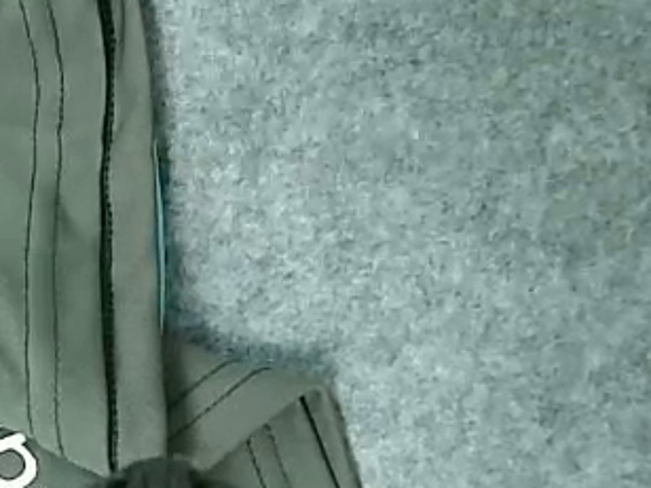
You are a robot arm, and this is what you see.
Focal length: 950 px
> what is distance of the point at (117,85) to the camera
~23.4 cm
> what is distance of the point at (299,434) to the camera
~24.4 cm
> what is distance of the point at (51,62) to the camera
~23.3 cm
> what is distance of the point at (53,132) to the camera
~23.2 cm
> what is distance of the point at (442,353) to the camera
~24.9 cm
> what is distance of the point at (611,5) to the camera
~24.4 cm
